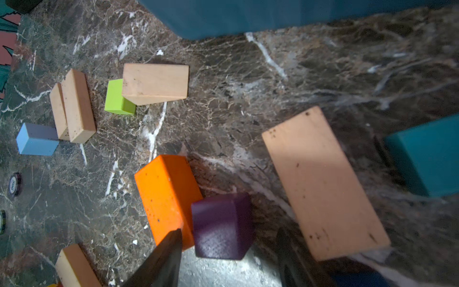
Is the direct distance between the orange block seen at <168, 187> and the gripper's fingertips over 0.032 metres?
Yes.
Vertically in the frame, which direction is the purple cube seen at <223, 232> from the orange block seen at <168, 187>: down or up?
Down.
